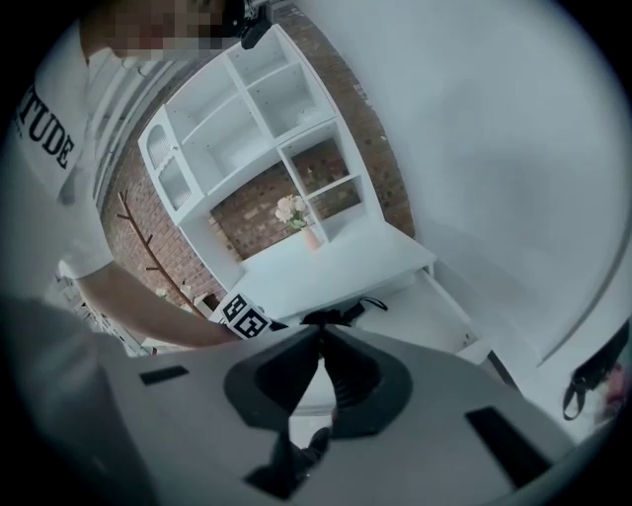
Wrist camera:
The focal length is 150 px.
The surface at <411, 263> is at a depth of 38 cm.
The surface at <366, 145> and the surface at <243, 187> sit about 82 cm from each other.
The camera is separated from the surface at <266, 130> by 49 cm.
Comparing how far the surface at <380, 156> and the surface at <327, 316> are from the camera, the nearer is the surface at <327, 316>.
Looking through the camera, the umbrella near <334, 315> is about 43 cm away.
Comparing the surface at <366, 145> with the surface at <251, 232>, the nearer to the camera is the surface at <366, 145>.
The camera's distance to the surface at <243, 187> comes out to 86 cm.
